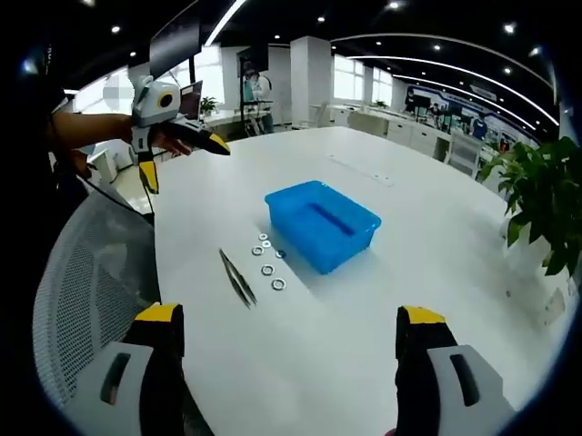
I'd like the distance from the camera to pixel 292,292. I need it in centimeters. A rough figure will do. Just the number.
24
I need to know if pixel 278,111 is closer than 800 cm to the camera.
Yep.
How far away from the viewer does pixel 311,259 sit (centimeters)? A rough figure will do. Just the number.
27
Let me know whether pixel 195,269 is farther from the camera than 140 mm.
Yep.
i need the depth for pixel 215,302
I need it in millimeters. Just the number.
224
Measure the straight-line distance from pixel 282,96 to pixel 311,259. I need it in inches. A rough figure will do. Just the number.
192
